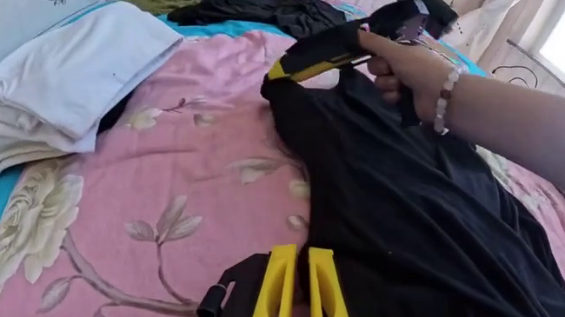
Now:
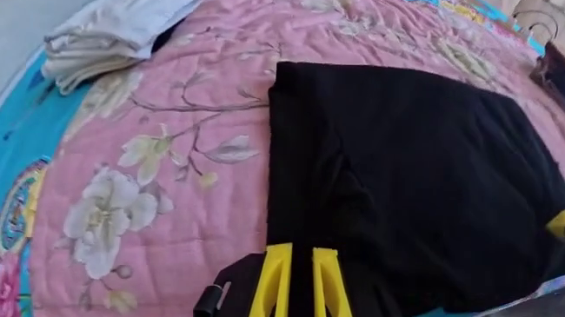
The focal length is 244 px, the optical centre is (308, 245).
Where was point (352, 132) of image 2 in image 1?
out of view
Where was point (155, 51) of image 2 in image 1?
[101, 137]
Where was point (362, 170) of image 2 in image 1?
out of view
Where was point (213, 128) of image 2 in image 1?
out of view
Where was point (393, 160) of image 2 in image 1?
out of view
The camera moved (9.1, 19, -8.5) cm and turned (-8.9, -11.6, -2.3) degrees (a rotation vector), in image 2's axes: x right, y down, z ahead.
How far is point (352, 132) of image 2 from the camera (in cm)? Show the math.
In image 1: out of view, so can't triangulate
Depth ≈ 24.3 cm
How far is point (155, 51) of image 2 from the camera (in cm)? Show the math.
In image 1: (101, 137)
Lens distortion: too large to triangulate
Depth ≈ 32.0 cm
